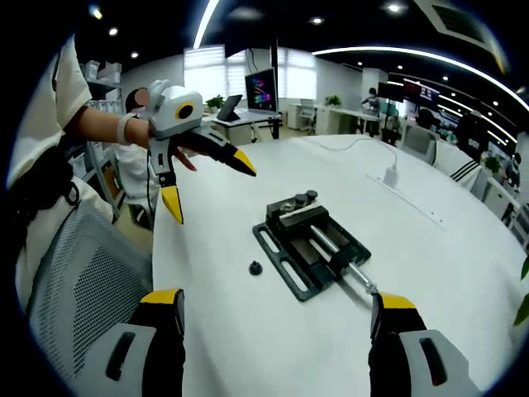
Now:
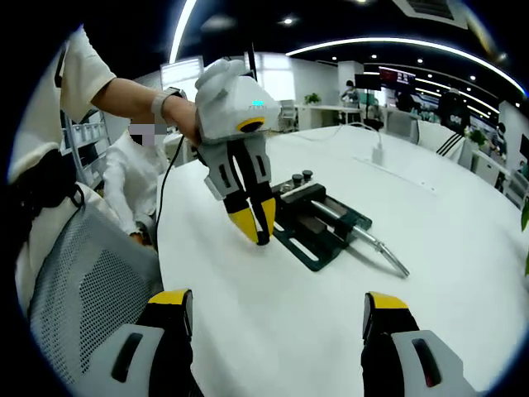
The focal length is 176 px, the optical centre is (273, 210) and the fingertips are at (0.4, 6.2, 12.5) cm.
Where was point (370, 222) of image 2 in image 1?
[369, 254]
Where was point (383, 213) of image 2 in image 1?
[384, 242]
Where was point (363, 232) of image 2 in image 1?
[358, 271]
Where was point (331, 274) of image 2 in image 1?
[319, 306]
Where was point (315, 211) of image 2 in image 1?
[313, 237]
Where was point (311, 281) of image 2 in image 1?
[297, 310]
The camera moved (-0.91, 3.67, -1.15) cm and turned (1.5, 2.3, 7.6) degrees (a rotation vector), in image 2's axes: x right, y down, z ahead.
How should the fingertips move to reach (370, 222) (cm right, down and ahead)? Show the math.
Same point in image 1: (369, 254)
Lens distortion: too large to triangulate
Estimated depth: about 25.1 cm
Right of the camera: about 15.5 cm
Down from the camera: about 1.9 cm
Offset = (right, down, depth) - fingertips = (15.5, 1.9, 25.1) - (0.4, 6.2, 12.5) = (15.1, -4.3, 12.6) cm
Would the fingertips close on that exact spot? no
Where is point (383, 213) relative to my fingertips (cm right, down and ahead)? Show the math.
Same point in image 1: (384, 242)
Lens distortion: too large to triangulate
Estimated depth: about 27.5 cm
Right of the camera: about 19.9 cm
Down from the camera: about 0.6 cm
Offset = (right, down, depth) - fingertips = (19.9, 0.6, 27.5) - (0.4, 6.2, 12.5) = (19.5, -5.6, 15.0) cm
Would the fingertips close on that exact spot? no
